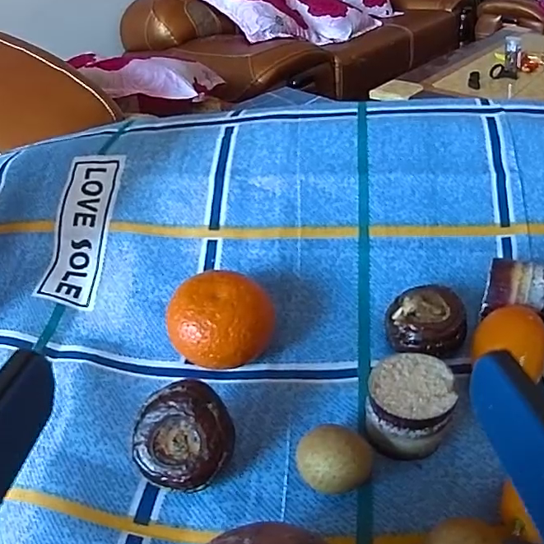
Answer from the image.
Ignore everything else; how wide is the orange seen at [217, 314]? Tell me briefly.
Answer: 4.7 centimetres or so.
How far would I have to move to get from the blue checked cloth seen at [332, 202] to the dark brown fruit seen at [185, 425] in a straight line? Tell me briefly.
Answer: 14.5 centimetres
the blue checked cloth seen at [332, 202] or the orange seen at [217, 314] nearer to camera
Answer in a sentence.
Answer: The orange is closest.
